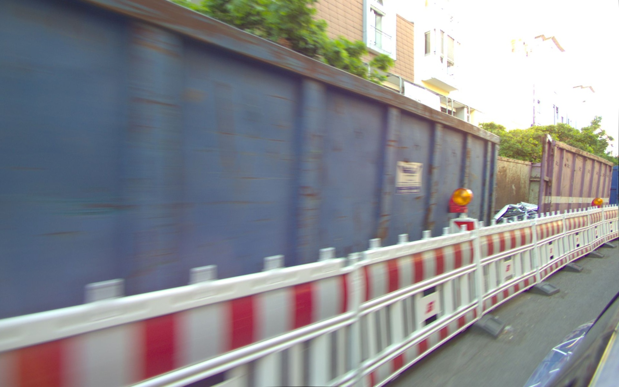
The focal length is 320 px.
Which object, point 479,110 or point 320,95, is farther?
point 479,110

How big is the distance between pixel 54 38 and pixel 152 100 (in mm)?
377

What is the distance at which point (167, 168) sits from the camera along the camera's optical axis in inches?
57.5

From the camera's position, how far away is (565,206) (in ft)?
25.8

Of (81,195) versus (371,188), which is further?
(371,188)

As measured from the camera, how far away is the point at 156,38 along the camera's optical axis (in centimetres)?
127

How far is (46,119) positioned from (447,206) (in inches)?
150

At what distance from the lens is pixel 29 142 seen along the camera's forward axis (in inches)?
45.1

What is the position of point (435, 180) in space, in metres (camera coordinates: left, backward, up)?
(-1.41, -3.48, 0.10)

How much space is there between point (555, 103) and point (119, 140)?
1902 inches

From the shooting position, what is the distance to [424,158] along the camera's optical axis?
3.34m

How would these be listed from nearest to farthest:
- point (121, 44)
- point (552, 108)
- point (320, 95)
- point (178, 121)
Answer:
point (121, 44) < point (178, 121) < point (320, 95) < point (552, 108)

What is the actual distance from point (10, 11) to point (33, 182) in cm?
56

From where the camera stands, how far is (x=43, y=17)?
1.13 metres

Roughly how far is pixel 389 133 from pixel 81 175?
88.0 inches

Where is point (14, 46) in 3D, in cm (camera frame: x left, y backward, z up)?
(101, -110, 47)

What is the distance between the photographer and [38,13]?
113 cm

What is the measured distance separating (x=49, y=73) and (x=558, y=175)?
9.22 m

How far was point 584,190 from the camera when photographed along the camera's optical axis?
8774 millimetres

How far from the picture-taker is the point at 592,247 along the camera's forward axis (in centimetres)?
770

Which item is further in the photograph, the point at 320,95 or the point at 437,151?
the point at 437,151

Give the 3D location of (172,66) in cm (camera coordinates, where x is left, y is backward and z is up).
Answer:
(53, -128, 47)

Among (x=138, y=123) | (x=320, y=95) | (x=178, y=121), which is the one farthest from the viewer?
(x=320, y=95)
